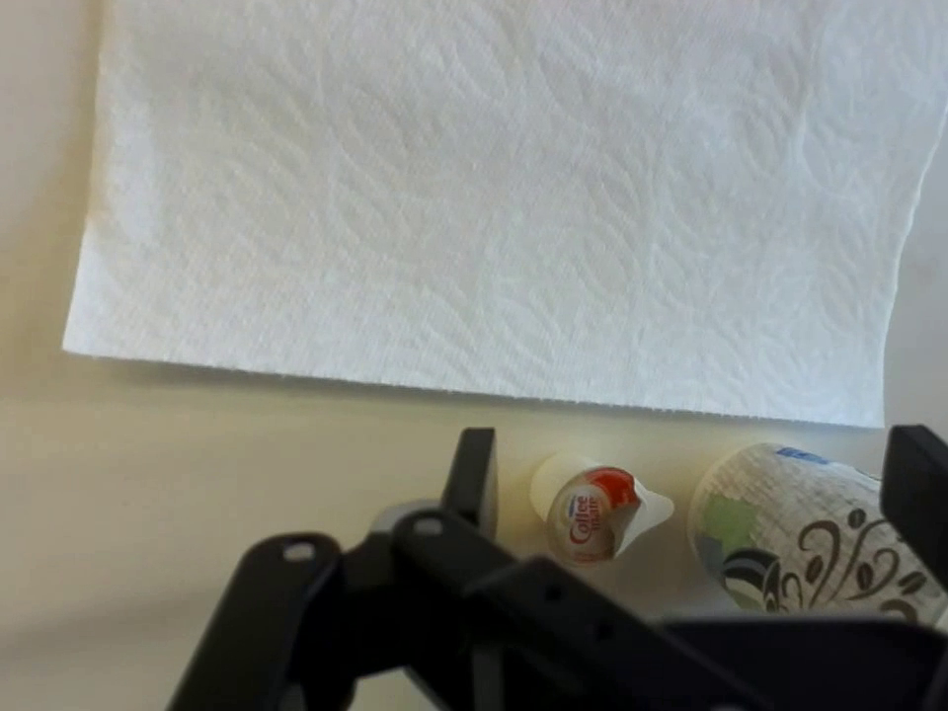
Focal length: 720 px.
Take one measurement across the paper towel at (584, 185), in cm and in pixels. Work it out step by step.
True span ≈ 28.2 cm
Endpoints: (94, 146), (911, 211)
Span in pixels = √((911 - 94)² + (211 - 146)²) = 820 px
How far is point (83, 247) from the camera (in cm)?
18.1
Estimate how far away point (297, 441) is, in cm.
21.7
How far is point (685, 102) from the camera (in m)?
0.242
